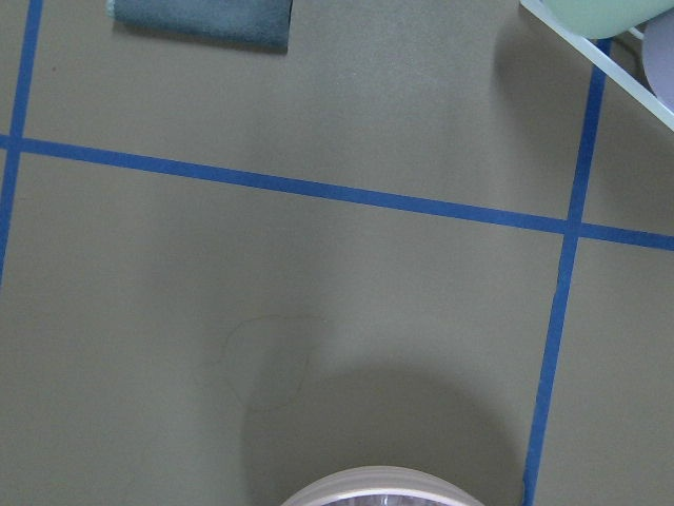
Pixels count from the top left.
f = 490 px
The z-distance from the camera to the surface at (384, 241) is 339 mm.
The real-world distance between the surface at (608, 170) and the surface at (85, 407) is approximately 402 mm.
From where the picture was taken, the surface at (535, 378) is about 339 mm away.
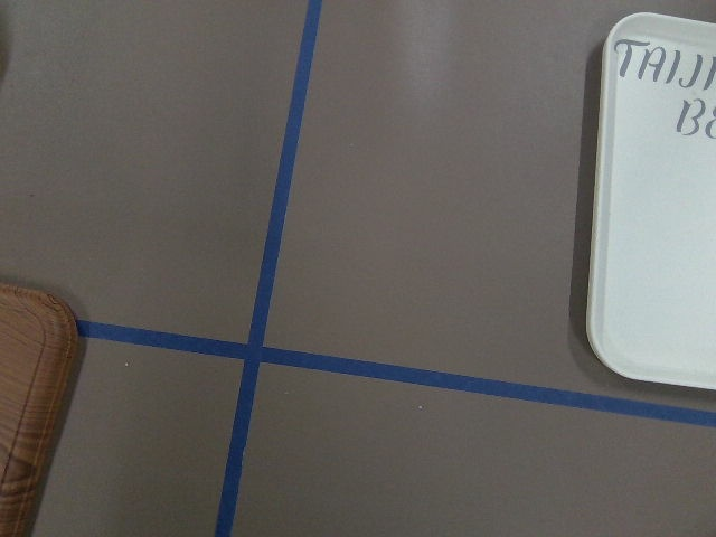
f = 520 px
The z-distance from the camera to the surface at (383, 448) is 333 mm.
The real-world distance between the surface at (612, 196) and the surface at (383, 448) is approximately 234 mm.
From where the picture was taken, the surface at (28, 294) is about 329 mm away.
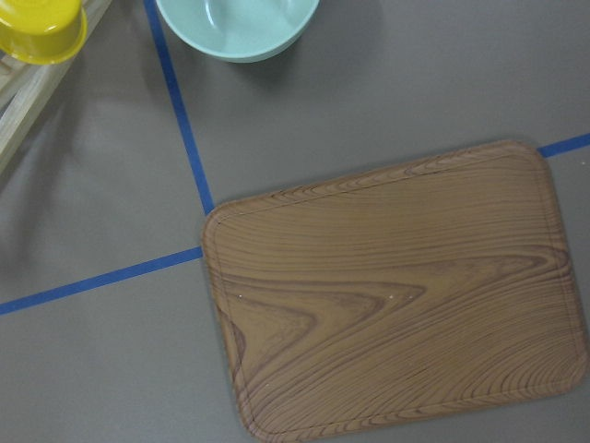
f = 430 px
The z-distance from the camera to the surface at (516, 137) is 367 mm.
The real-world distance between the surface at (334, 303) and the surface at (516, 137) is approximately 212 mm.
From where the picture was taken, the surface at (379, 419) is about 367 mm away.
